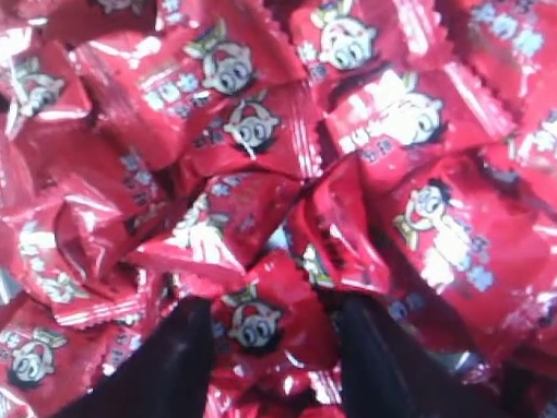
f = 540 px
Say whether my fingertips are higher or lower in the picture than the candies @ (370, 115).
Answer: lower
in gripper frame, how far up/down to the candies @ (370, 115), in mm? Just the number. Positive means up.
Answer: 47
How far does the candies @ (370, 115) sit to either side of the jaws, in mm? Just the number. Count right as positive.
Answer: 19
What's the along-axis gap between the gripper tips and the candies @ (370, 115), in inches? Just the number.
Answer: 0.3
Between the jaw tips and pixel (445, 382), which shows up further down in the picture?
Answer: pixel (445, 382)
